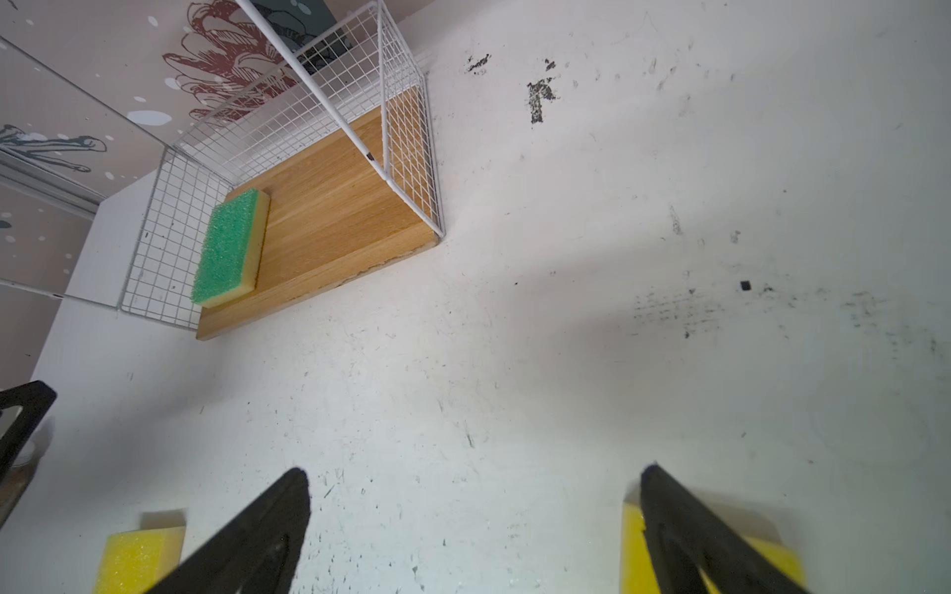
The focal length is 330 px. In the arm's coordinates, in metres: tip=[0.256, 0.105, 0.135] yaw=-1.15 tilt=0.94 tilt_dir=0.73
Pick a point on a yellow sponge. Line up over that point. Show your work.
Yellow sponge: pixel (143, 553)
Where the gripper would land: (551, 462)
Offset right in the picture ≈ -0.343 m
Offset up in the picture ≈ -0.069 m
Picture right, in the arm's axes = (cos(yaw), sin(yaw)) = (cos(-1.15), sin(-1.15)) = (0.408, -0.913)
Picture up, in the arm's axes = (-sin(yaw), cos(yaw)) = (0.913, 0.408)
Move = offset right * picture right + offset up * picture up = -0.343 * (0.408, -0.913) + (-0.069) * (0.913, 0.408) = (-0.203, 0.285) m
Goal = tip + move = (0.256, 0.105) + (-0.203, 0.285) = (0.053, 0.390) m
Distance to move = sqrt((-0.203)^2 + 0.285^2) = 0.350 m
Already lined up (within 0.02 m)? 0.350 >= 0.02, so no
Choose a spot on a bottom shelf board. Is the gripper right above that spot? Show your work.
Bottom shelf board: pixel (342, 225)
Where the gripper would land: (551, 462)
Offset right in the picture ≈ -0.178 m
Offset up in the picture ≈ 0.192 m
Picture right, in the arm's axes = (cos(yaw), sin(yaw)) = (cos(-1.15), sin(-1.15)) = (0.408, -0.913)
Picture up, in the arm's axes = (-sin(yaw), cos(yaw)) = (0.913, 0.408)
Move = offset right * picture right + offset up * picture up = -0.178 * (0.408, -0.913) + 0.192 * (0.913, 0.408) = (0.103, 0.241) m
Goal = tip + move = (0.256, 0.105) + (0.103, 0.241) = (0.359, 0.346) m
Distance to move = sqrt(0.103^2 + 0.241^2) = 0.262 m
Lined up (within 0.02 m)? 0.262 >= 0.02, so no
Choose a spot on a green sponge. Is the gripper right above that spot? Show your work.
Green sponge: pixel (226, 277)
Where the gripper would land: (551, 462)
Offset right in the picture ≈ -0.301 m
Offset up in the picture ≈ 0.154 m
Picture right, in the arm's axes = (cos(yaw), sin(yaw)) = (cos(-1.15), sin(-1.15)) = (0.408, -0.913)
Picture up, in the arm's axes = (-sin(yaw), cos(yaw)) = (0.913, 0.408)
Move = offset right * picture right + offset up * picture up = -0.301 * (0.408, -0.913) + 0.154 * (0.913, 0.408) = (0.018, 0.338) m
Goal = tip + move = (0.256, 0.105) + (0.018, 0.338) = (0.274, 0.443) m
Distance to move = sqrt(0.018^2 + 0.338^2) = 0.338 m
Lined up (within 0.02 m)? 0.338 >= 0.02, so no
